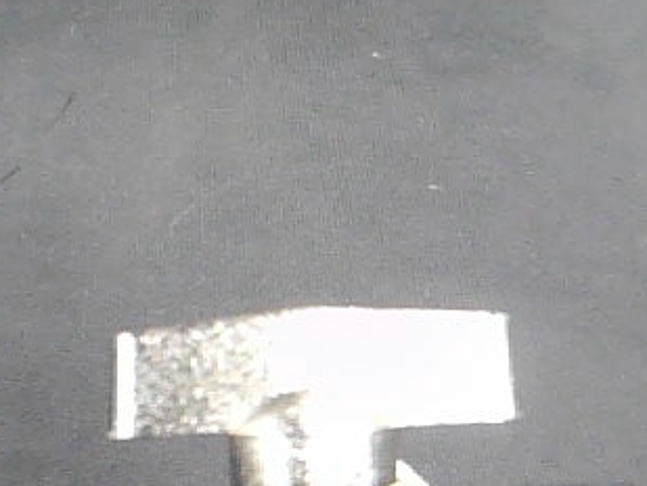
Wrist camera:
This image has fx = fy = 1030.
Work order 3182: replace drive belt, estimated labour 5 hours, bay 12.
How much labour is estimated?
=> The estimated labour is 5 hours.
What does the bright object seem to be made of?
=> Shiny metal, it seems
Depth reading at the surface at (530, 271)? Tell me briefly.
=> About 577 millimeters.
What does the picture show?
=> A shiny, T-shaped object, brightly lit and partly cut off at the bottom, against a plain dark grey surface.
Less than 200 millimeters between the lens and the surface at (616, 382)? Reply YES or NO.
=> NO
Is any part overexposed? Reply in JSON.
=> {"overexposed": true}
